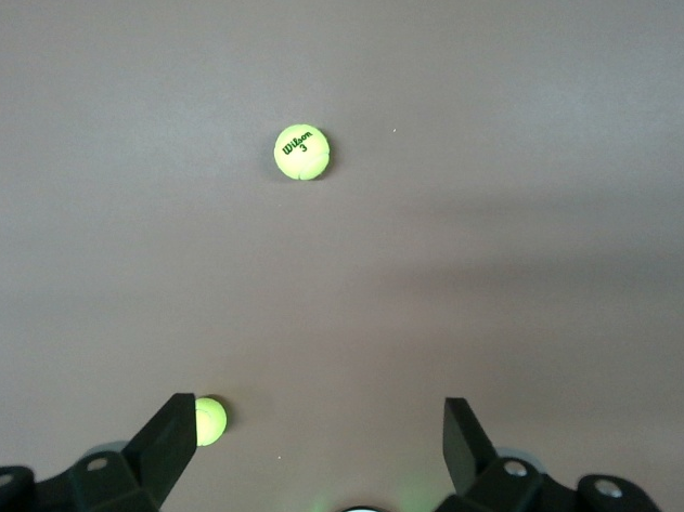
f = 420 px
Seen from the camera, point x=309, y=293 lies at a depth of 60.6 cm.
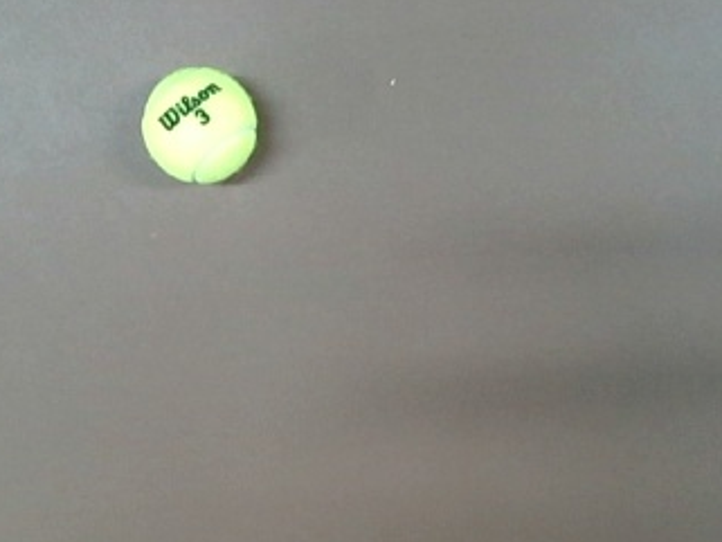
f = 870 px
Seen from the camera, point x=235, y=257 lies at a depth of 58.0 cm.
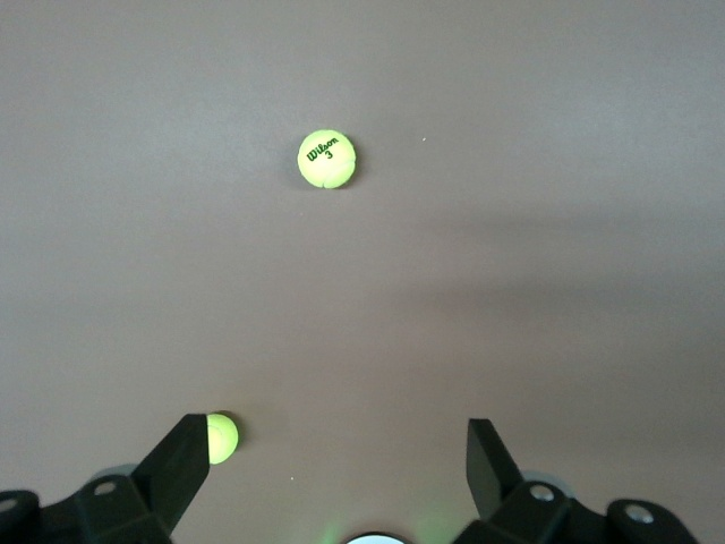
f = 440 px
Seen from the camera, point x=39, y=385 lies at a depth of 64.4 cm.
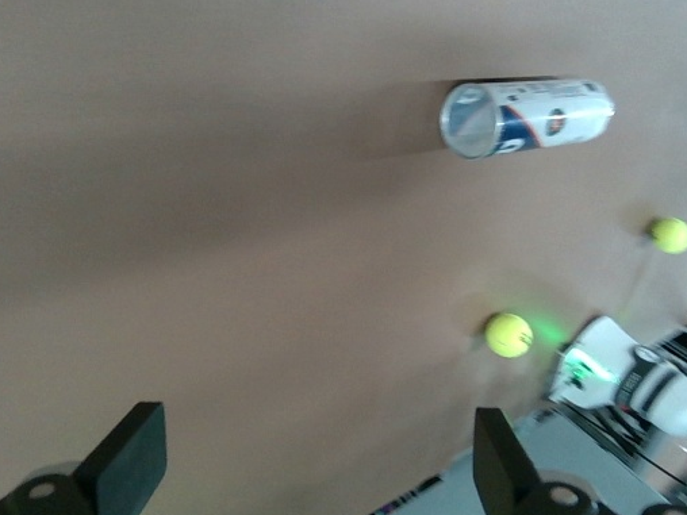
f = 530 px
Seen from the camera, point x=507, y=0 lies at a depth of 51.4 cm.
